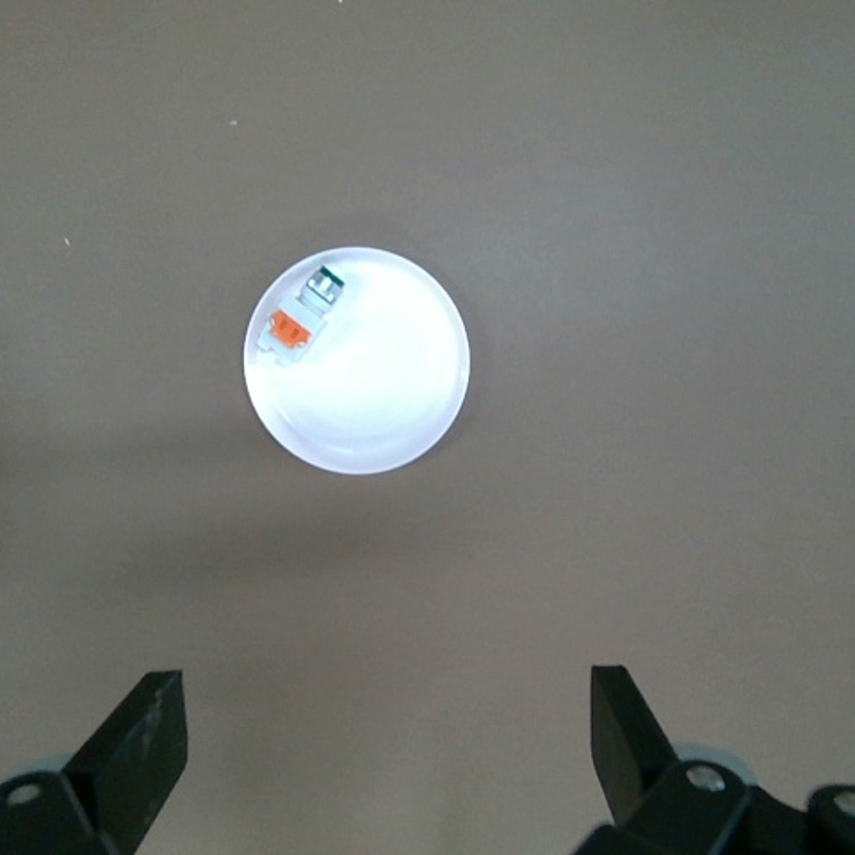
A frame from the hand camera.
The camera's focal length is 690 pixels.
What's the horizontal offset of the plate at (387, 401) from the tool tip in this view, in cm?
2.3 left

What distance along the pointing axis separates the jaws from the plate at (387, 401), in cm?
42.0

